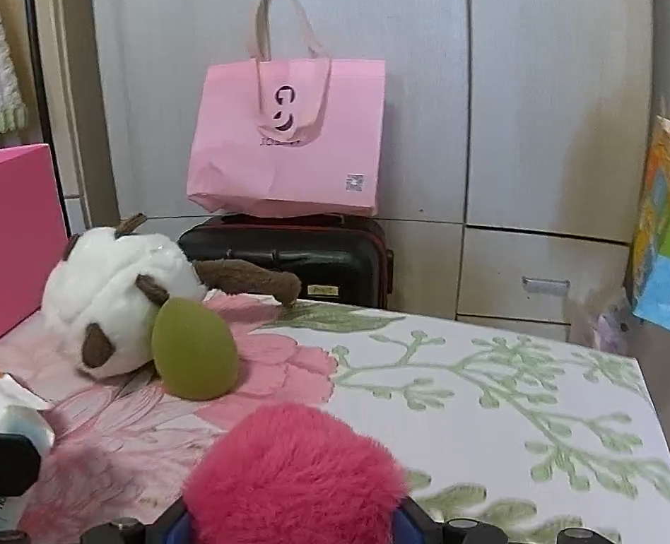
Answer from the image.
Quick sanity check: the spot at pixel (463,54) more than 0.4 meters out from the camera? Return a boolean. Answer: true
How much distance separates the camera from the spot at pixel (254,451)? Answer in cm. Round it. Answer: 12 centimeters
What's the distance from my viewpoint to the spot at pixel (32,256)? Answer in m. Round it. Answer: 0.32 meters
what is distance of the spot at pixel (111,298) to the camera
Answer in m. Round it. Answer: 0.22 meters
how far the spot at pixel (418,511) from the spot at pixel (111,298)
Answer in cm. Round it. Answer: 17 centimeters
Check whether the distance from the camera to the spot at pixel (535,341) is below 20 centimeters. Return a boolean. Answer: false
